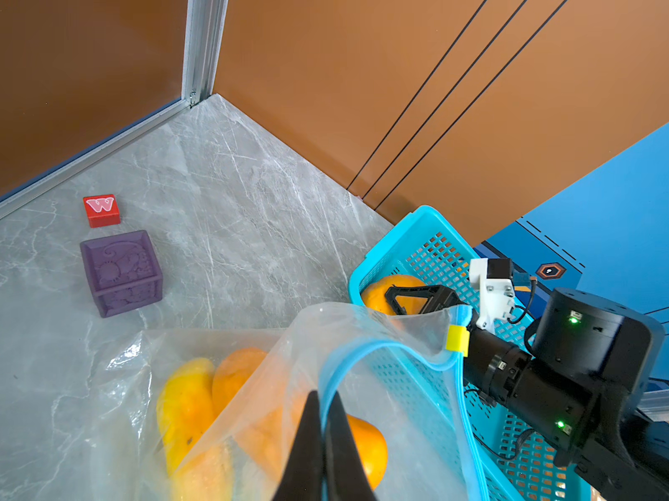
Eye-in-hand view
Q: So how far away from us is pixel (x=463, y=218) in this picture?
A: 55.1 cm.
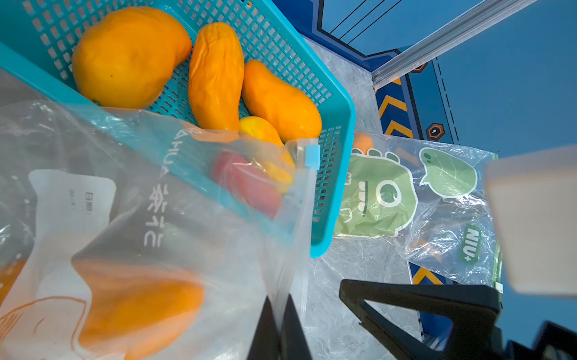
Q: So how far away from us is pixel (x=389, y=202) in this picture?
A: 39.4 cm.
